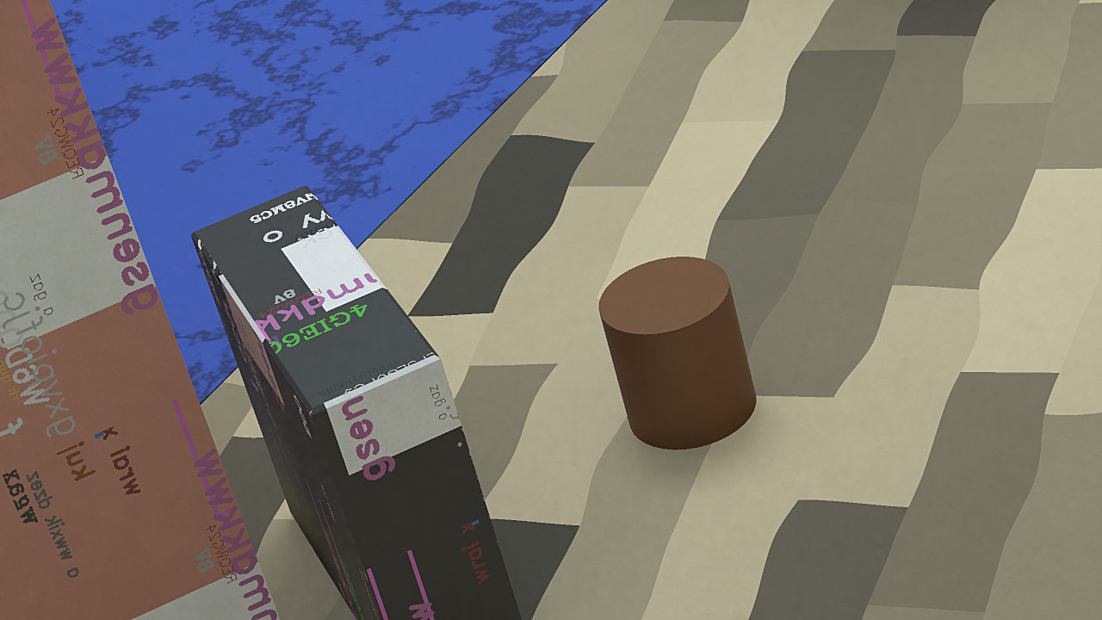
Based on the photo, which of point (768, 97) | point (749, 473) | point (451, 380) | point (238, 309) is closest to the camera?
point (238, 309)

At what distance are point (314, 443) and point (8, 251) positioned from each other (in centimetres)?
6.7

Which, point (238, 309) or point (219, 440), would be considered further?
point (219, 440)

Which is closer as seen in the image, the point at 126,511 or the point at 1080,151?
the point at 126,511

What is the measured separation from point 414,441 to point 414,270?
0.164m

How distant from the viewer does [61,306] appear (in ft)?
1.593

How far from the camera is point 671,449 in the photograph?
0.585 metres

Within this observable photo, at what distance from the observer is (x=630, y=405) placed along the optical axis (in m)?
0.585

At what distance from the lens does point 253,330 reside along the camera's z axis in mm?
523

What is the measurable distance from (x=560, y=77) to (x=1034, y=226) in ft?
0.508

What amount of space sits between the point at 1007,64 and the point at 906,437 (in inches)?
5.76

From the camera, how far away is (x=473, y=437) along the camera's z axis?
1.984ft

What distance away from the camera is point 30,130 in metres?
0.469

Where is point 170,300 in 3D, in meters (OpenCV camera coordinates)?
(-0.092, -0.002, 0.680)

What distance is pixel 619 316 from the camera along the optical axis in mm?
576

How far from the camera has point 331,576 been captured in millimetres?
571

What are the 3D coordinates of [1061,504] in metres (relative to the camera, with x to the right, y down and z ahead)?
(0.099, 0.038, 0.541)
